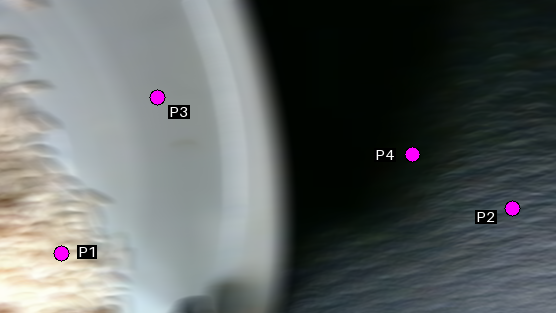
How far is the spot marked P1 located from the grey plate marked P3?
Approximately 57mm
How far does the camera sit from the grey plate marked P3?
Approximately 88mm
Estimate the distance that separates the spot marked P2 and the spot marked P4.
Approximately 20mm
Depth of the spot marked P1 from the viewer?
Approximately 108mm
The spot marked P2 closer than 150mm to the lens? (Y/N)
Y
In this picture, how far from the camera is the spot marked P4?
Approximately 77mm
